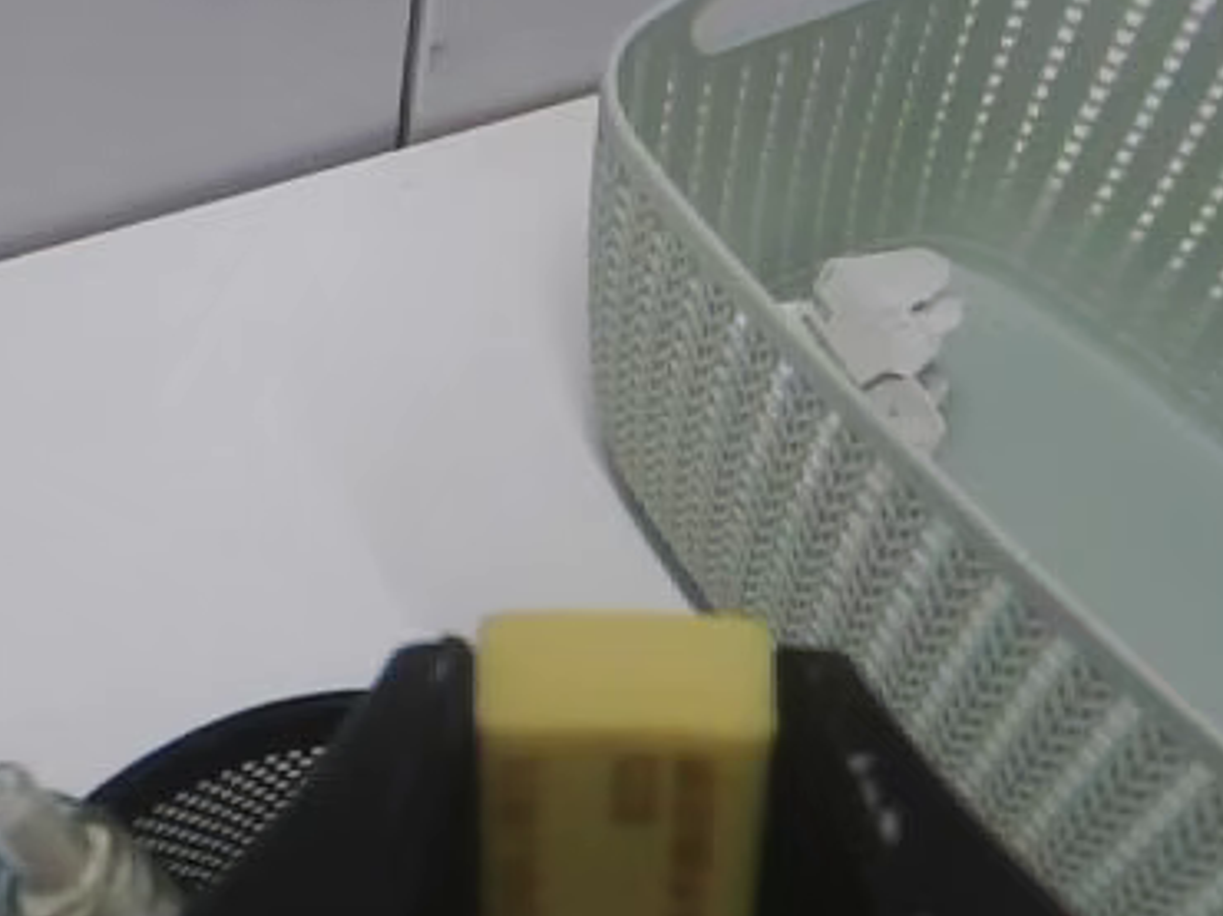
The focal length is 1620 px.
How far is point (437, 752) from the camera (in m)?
0.099
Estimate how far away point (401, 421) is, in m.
0.327
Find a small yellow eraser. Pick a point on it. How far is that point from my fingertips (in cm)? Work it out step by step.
Where the fingertips would meet: pixel (612, 760), depth: about 12.0 cm
Small yellow eraser: pixel (623, 722), depth: about 10.6 cm
Forward = object depth - fingertip depth = 10.6 - 12.0 = -1.4 cm
Right of the fingertips: about 0.0 cm
Down from the fingertips: about -0.6 cm
Straight-line distance = sqrt(forward^2 + right^2 + down^2) = sqrt((-1.4)^2 + 0.0^2 + (-0.6)^2) = 1.5 cm
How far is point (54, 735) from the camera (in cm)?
27.0
